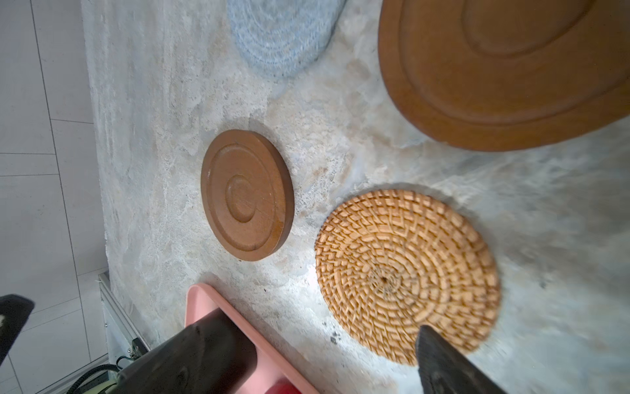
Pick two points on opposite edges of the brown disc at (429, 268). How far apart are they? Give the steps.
True span ≈ 10.7 cm
Edges: (322, 294), (491, 254)
Apparent span = √((491 − 322)² + (294 − 254)²) = 174 px
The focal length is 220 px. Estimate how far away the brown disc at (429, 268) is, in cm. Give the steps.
Distance = focal length × true span ÷ apparent span = 220 × 10.7 ÷ 174 = 13.5 cm
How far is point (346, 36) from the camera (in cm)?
13.2
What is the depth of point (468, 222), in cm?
11.3
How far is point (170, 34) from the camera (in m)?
0.227
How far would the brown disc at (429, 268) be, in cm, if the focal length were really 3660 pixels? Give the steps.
Distance = focal length × true span ÷ apparent span = 3660 × 10.7 ÷ 174 = 225.1 cm
